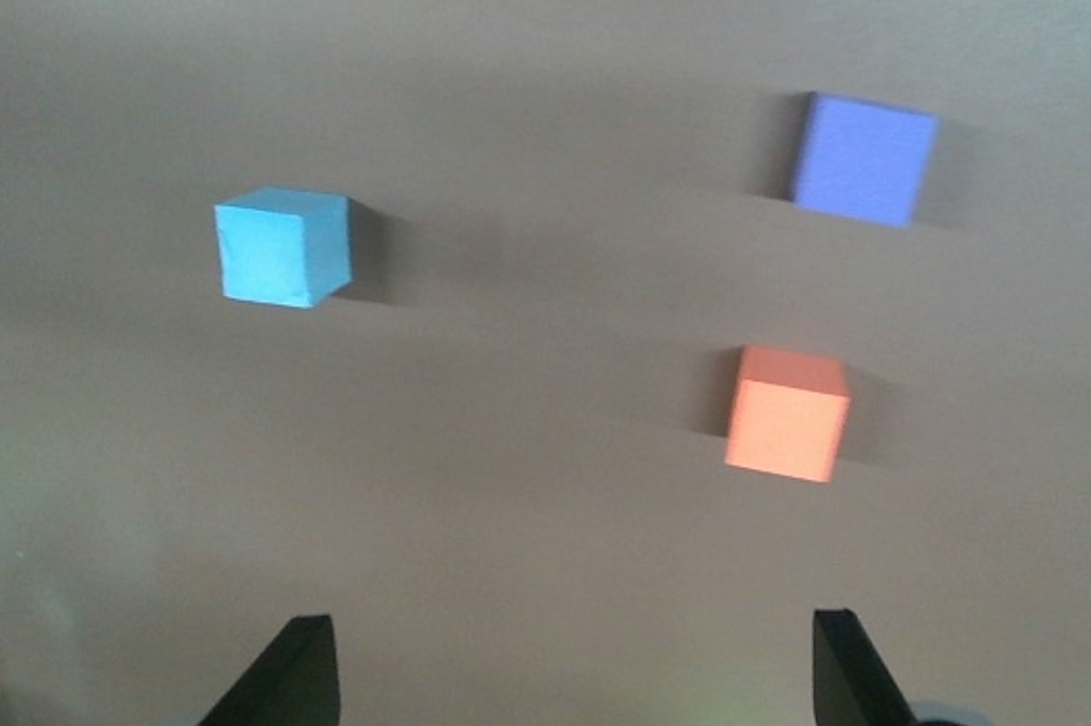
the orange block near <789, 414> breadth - 6.9cm
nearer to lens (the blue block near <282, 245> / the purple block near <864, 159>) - The purple block
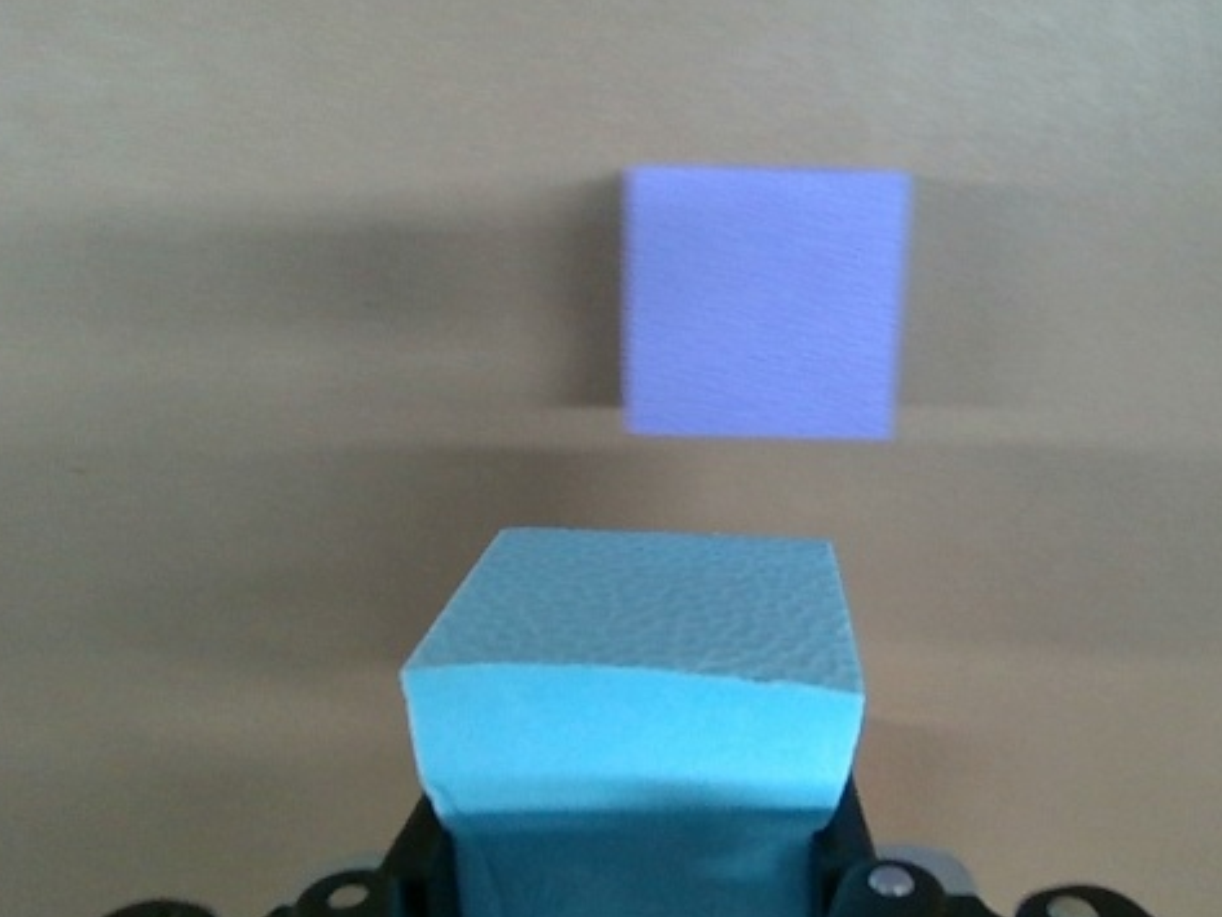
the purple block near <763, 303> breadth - 5.9cm
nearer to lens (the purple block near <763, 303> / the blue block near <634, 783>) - The blue block
